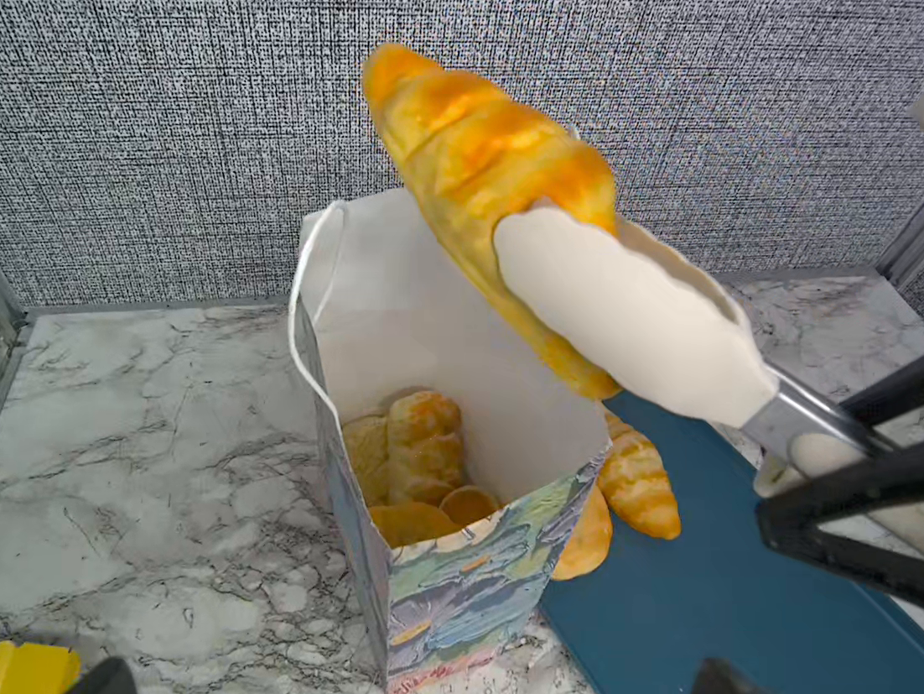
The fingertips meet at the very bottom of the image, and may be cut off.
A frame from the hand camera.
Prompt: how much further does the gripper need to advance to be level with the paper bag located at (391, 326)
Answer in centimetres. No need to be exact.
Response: About 36 centimetres.

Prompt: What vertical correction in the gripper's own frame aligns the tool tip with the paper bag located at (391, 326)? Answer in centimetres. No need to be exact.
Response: Down: 9 centimetres.

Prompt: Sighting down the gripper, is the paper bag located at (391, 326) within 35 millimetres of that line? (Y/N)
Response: N.

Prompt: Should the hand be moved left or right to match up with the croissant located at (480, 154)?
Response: Right.

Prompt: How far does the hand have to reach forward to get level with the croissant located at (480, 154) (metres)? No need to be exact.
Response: About 0.13 metres.

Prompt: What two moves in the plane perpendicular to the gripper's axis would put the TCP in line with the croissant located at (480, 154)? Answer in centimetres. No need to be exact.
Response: Right: 3 centimetres, then up: 6 centimetres.

